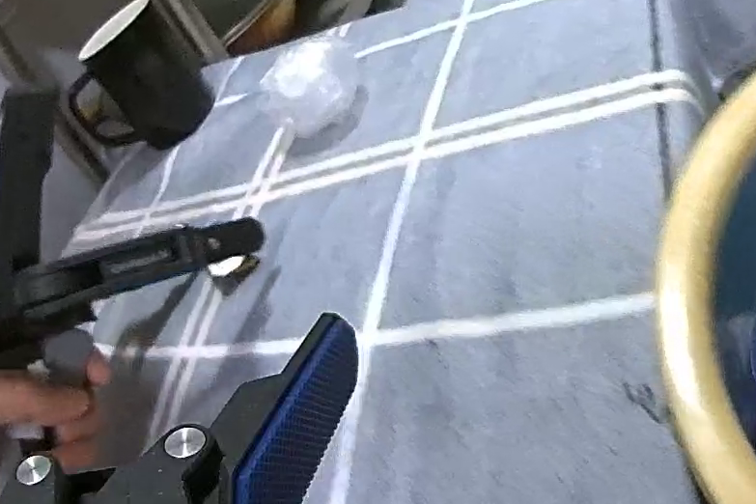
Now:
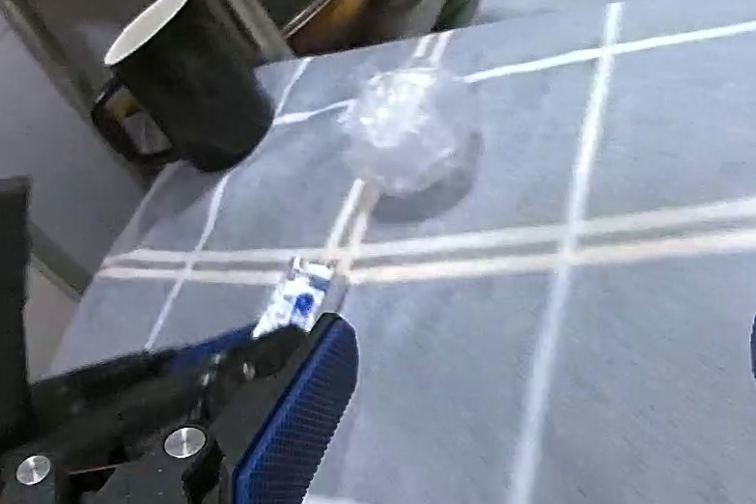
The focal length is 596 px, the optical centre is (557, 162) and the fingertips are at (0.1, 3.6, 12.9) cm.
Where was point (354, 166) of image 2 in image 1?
[273, 117]
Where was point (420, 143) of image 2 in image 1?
[319, 91]
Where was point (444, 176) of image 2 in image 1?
[337, 116]
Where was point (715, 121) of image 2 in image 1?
[535, 53]
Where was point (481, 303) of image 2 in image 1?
[357, 194]
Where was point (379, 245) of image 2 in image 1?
[291, 172]
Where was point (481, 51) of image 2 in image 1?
[371, 33]
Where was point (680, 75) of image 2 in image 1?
[514, 28]
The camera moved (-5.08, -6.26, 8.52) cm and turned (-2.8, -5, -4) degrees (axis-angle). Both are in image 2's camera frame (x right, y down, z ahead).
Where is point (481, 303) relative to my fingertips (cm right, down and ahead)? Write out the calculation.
Match in image 1: (357, 194)
Lens distortion: small
Without the rotation = (357, 194) rotated by (2.8, 5, 4) degrees = (413, 153)
Shift in y = 153 − 303 = -150 px
Pixels from centre = 153 − 162 = -9 px
Depth = (focal length × move down − pixels from centre × move ahead) / shift = (596 × (-6.26) − (-9) × 8.52) / (-150) = (-3730.96 − (-76.68)) / (-150) = -3654.28 / (-150) = 24.4 cm
Right of the camera ≈ -3.2 cm
Down from the camera ≈ 5.9 cm
Offset = (right, down, depth) − fingertips = (-3.2, 5.9, 24.4) − (0.1, 3.6, 12.9) = (-3.3, 2.3, 11.5) cm
Is that point where the fingertips would close? no
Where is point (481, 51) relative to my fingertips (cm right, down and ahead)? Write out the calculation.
Match in image 1: (371, 33)
Lens distortion: too large to triangulate
Depth by eye ≈ 36.3 cm
Right of the camera = (x − centre x) × depth / focal length = (481 − 557) × 36.3 / 596 = -4.6 cm
Down from the camera = (y − centre y) × depth / focal length = (51 − 162) × 36.3 / 596 = -6.8 cm
Offset = (right, down, depth) − fingertips = (-4.6, -6.8, 36.3) − (0.1, 3.6, 12.9) = (-4.7, -10.4, 23.4) cm
Is that point where the fingertips would close? no
